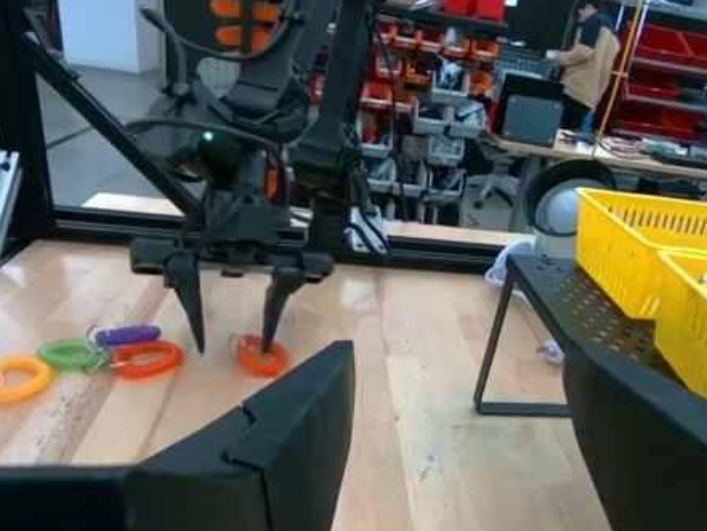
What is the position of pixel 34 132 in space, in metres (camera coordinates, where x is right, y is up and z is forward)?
(-0.367, 0.154, 0.637)

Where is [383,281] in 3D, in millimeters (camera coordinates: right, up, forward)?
(42, -21, 678)

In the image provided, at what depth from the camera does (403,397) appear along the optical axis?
468 mm

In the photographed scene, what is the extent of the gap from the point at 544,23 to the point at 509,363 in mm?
4834

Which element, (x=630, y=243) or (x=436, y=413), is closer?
(x=630, y=243)

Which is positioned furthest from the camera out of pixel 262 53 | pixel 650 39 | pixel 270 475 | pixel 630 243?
pixel 650 39

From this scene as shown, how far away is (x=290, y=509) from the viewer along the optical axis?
68 mm

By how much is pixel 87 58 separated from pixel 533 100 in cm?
425.4

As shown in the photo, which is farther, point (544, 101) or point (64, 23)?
point (64, 23)

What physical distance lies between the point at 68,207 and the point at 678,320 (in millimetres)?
741

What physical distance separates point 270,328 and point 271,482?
44.7 centimetres

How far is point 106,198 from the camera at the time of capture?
820mm

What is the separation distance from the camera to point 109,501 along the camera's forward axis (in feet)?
0.119

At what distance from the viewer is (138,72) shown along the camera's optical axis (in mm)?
4809

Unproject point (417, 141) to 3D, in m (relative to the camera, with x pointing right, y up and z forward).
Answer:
(0.297, 0.560, 2.334)

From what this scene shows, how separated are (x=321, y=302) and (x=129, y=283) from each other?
21.6cm

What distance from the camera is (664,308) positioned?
0.271 meters

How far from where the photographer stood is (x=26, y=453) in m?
0.380

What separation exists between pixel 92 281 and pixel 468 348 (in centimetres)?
42.5

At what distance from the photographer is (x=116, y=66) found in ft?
15.822

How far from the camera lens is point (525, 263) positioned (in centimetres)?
38.5

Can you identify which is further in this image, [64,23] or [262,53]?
[64,23]

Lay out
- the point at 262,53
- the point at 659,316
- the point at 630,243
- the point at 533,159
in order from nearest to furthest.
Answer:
the point at 659,316 < the point at 630,243 < the point at 262,53 < the point at 533,159
